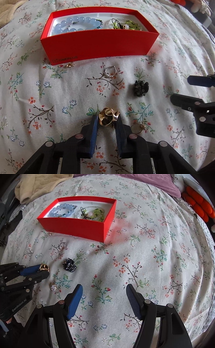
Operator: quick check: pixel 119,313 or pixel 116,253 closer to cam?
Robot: pixel 119,313
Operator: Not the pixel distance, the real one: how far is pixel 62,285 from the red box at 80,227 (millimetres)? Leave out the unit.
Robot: 116
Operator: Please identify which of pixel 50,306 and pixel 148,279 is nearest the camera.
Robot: pixel 50,306
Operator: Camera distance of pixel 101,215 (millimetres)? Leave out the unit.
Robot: 142
